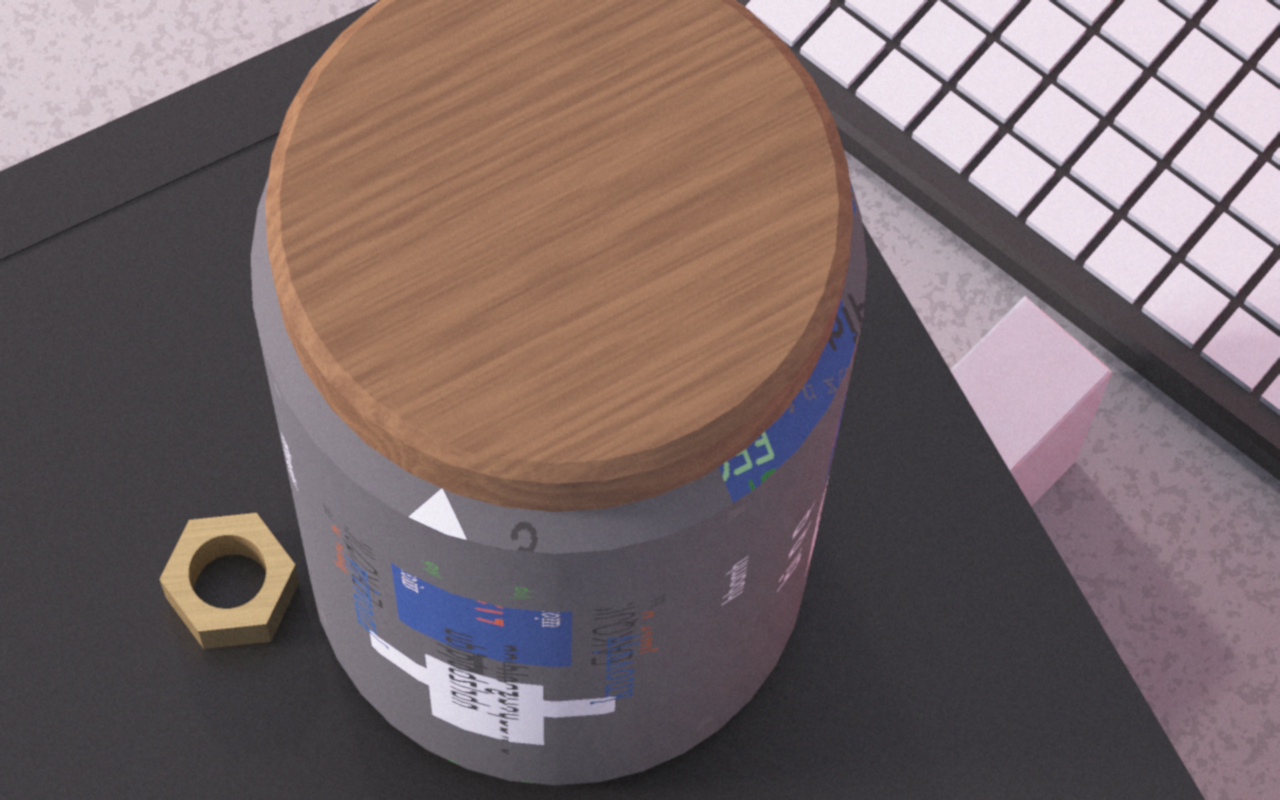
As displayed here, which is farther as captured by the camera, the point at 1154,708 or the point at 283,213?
the point at 1154,708

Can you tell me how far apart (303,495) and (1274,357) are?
17.92 inches

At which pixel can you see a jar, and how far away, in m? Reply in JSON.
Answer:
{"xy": [558, 366], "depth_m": 0.448}

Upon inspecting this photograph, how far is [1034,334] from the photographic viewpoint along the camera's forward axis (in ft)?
2.809

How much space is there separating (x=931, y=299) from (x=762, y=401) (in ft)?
1.590

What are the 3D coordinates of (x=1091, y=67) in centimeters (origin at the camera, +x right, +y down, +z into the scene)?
(12.0, -8.8, 93.5)

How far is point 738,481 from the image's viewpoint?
18.22 inches

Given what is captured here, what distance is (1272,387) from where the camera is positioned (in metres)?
0.904

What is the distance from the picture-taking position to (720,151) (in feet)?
1.508

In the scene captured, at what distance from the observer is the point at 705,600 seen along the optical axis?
0.498 m

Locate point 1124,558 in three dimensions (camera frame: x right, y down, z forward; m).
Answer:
(0.124, 0.041, 0.904)

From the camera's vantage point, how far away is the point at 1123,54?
940 mm

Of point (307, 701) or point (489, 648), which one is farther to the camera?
point (307, 701)

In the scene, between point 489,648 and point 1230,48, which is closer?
point 489,648

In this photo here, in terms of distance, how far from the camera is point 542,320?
1.478ft

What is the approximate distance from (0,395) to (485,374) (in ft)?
0.578

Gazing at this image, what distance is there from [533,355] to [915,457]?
16.3 cm

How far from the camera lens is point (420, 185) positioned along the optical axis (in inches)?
17.99
